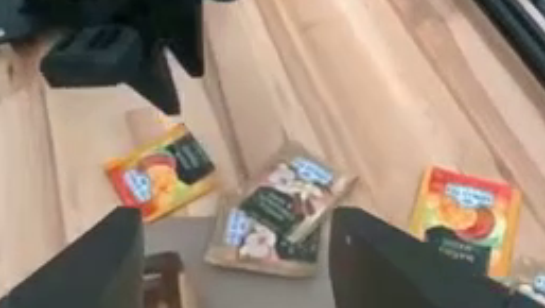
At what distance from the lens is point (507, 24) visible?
0.591 meters

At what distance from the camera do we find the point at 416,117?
55.3cm

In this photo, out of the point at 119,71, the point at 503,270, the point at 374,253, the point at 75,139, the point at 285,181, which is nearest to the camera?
the point at 374,253

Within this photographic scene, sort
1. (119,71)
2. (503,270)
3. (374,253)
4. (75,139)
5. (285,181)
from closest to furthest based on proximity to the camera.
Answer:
(374,253)
(119,71)
(503,270)
(285,181)
(75,139)

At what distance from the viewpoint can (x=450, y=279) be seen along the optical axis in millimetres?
83

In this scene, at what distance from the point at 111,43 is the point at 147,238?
0.581ft

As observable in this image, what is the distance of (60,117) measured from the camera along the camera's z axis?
1.881 feet

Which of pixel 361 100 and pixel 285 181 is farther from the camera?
pixel 361 100

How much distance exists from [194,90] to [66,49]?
8.36 inches

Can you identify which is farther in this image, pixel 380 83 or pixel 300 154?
pixel 380 83

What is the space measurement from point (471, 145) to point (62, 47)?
313mm

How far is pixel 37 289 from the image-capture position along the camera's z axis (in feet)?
0.236

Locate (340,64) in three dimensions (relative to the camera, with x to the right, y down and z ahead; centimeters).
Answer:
(5.5, -7.5, 58.8)

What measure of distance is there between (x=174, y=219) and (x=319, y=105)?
5.96 inches

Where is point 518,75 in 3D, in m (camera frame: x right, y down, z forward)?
(0.192, -0.063, 0.572)

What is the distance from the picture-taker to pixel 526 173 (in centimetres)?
51.9

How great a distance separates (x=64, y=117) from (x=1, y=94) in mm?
72

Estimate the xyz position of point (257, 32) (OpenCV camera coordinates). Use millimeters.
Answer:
(-15, -108, 615)

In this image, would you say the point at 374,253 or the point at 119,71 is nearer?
the point at 374,253

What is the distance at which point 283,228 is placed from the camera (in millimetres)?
494

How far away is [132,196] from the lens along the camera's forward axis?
52.1 cm

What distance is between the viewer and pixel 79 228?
51.0 centimetres

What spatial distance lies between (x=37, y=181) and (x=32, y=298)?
49.4 centimetres
